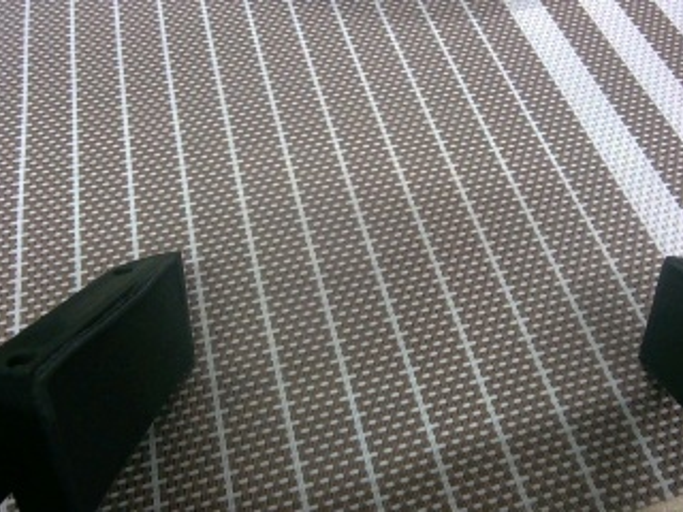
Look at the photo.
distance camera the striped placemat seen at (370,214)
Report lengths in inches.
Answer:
4.2 in.
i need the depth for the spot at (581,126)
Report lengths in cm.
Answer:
11.6 cm.
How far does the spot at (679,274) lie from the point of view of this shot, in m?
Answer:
0.072 m.
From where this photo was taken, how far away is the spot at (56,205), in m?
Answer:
0.113 m.
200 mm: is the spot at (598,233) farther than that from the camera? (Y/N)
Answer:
N.
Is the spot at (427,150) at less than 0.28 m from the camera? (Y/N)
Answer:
Y.
